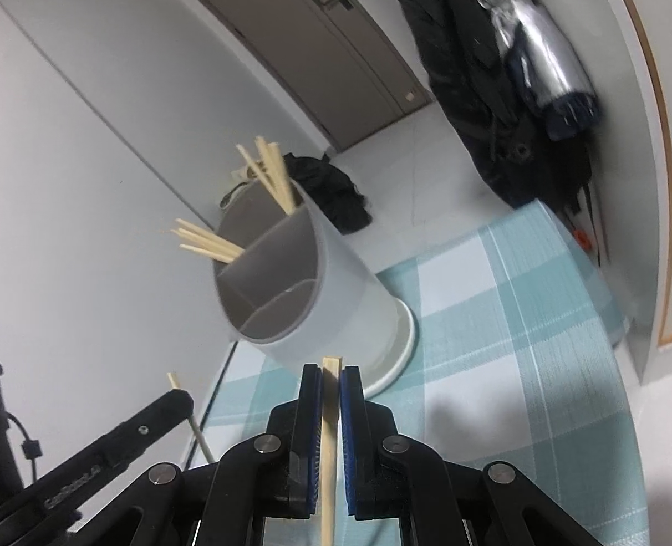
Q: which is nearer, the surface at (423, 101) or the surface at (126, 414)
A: The surface at (126, 414)
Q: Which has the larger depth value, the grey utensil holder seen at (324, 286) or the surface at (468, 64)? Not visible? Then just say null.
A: The surface at (468, 64)
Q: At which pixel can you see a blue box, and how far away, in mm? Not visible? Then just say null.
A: null
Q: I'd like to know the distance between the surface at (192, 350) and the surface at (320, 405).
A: 1212 millimetres
